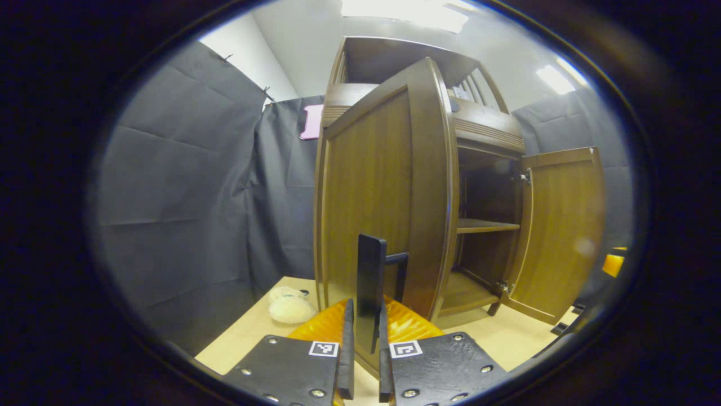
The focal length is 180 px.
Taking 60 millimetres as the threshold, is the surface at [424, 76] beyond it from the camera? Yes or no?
Yes
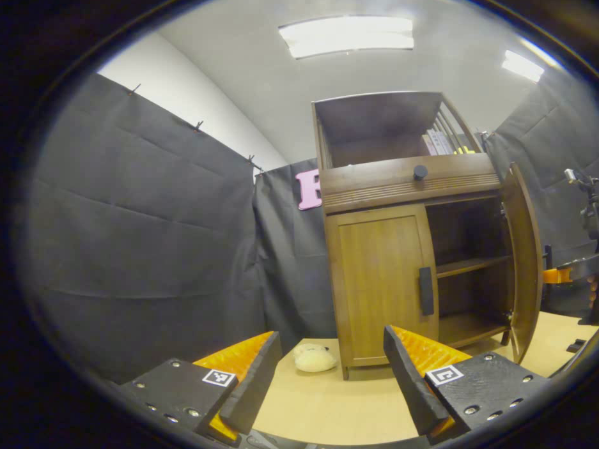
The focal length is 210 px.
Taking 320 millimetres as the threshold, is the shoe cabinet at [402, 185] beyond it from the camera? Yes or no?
Yes
